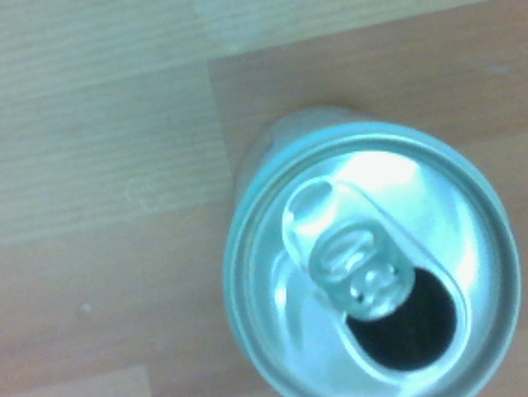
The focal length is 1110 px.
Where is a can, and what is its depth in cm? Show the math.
Location: (375, 261)
Edge pixels: (226, 249), (518, 301)
Apparent span = √((518 − 226)² + (301 − 249)²) = 297 px
Physical span ≈ 5.6 cm
Distance from the camera = focal length × physical span / apparent span = 1110 × 5.6 / 297 = 20.9 cm
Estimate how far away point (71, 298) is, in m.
0.342
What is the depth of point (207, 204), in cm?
34.3
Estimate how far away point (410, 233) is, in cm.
21.2
